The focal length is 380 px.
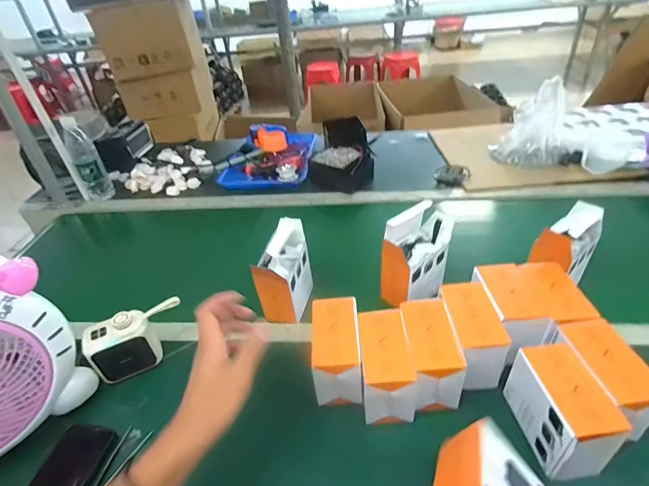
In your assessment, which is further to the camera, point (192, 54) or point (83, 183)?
point (192, 54)

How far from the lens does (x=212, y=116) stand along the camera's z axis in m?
2.066

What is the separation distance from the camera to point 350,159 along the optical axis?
3.349 ft

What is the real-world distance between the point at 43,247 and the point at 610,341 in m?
1.349

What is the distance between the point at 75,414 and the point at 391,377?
1.528 feet

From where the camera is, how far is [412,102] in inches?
93.69

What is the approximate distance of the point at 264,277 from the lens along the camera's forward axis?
63.1 centimetres

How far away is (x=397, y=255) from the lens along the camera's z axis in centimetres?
62.2

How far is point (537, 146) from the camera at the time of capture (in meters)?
1.048

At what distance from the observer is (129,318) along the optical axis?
22.49 inches

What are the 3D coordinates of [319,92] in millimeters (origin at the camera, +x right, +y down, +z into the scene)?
(-28, -852, 2143)

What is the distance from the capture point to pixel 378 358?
18.95 inches

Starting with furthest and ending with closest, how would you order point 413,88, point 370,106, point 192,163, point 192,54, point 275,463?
point 413,88 → point 370,106 → point 192,54 → point 192,163 → point 275,463

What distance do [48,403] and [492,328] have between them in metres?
0.614

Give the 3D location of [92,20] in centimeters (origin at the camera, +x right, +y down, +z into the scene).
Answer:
(-94.7, -91.0, 155.2)

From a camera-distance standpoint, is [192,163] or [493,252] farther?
[192,163]

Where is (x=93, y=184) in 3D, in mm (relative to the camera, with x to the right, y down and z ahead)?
(-678, -171, 1112)

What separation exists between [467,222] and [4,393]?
0.921 metres

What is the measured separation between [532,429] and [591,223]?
34.5 cm

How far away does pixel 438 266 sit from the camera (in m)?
0.655

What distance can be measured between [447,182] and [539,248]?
439 mm

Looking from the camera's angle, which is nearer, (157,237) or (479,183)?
(479,183)

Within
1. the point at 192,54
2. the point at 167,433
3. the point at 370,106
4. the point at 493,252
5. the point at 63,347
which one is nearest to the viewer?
the point at 167,433
